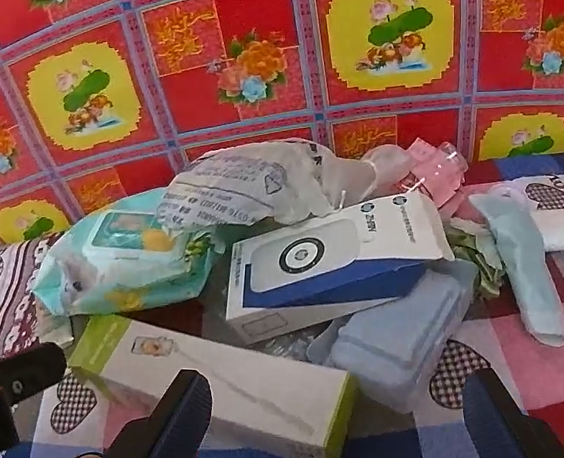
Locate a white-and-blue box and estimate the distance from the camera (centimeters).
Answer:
(331, 265), 28.0 centimeters

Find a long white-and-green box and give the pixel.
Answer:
(215, 381)

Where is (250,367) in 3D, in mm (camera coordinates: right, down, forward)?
(-21, 84, 262)

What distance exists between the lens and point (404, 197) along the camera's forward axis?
30.6 centimetres

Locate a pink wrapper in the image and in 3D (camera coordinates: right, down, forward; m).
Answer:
(431, 174), at (0.119, -0.046, 0.341)

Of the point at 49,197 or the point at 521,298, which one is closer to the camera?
the point at 521,298

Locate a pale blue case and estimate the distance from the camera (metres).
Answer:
(395, 345), 0.262 metres

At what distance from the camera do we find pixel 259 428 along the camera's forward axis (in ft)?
0.756

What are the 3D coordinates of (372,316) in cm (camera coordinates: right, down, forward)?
(5.8, 5.7, 28.0)

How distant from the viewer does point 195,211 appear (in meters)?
0.312

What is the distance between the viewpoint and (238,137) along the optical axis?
427 millimetres

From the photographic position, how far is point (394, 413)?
0.258 m

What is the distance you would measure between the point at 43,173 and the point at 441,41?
16.93 inches

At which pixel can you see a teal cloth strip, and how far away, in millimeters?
(524,265), 263 millimeters

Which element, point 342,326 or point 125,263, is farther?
point 125,263

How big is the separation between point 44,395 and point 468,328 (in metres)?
0.351

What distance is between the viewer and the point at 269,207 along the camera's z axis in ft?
0.977

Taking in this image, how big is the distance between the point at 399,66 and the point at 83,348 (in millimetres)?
358

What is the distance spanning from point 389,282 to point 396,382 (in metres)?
0.063

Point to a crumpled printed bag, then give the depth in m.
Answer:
(245,192), 0.301 m

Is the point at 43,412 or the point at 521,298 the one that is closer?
the point at 521,298

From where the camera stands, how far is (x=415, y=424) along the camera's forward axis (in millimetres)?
248

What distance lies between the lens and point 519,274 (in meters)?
0.263
